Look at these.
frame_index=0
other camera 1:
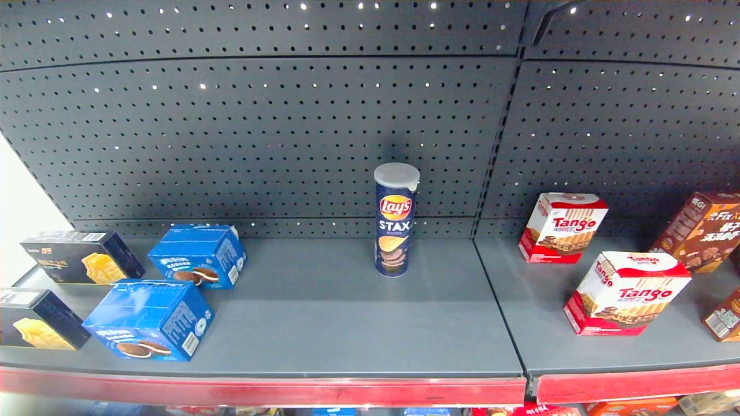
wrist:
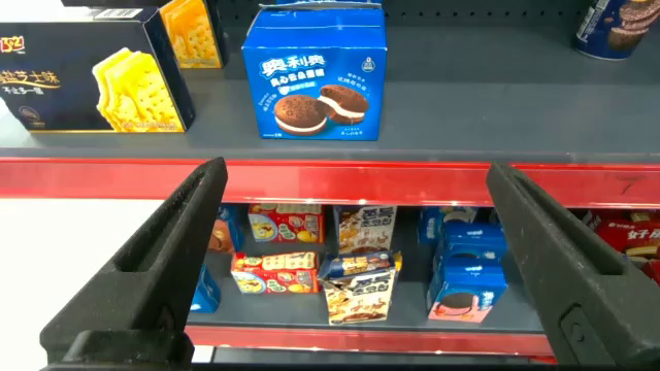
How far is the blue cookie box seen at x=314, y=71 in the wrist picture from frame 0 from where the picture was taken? Maybe 10.5 inches.
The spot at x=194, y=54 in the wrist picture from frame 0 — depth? I'd say 15.7 inches.
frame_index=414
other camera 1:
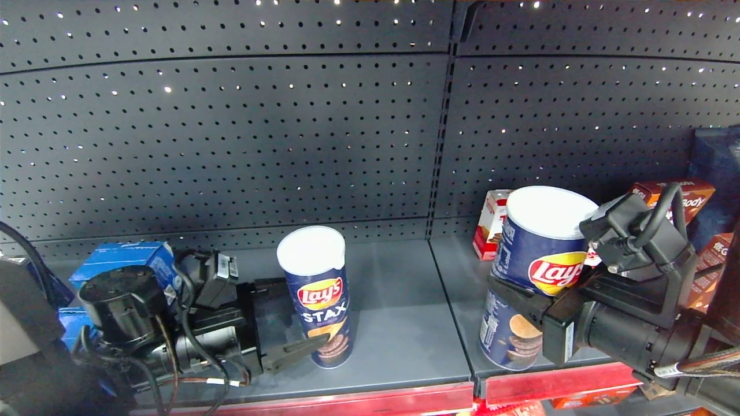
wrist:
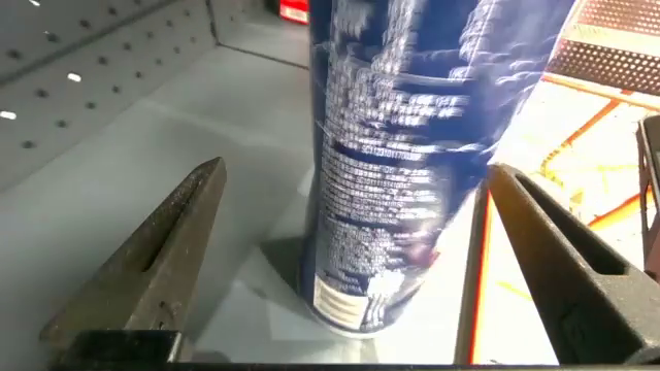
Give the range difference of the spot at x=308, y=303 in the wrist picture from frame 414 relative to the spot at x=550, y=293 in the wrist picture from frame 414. The spot at x=308, y=303 in the wrist picture from frame 414 is 3.2 inches farther back.
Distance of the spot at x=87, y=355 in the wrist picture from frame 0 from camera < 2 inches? nope
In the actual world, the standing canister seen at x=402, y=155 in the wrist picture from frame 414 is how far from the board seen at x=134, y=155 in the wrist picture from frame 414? approx 8.9 inches
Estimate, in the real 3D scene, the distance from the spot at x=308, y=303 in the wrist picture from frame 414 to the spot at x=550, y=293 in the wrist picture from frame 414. About 4.3 inches apart.
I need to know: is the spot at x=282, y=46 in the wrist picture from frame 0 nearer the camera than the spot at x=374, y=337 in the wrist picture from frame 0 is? yep
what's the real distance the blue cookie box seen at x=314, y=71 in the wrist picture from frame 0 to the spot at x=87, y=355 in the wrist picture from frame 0 Roughly 9.5 inches.
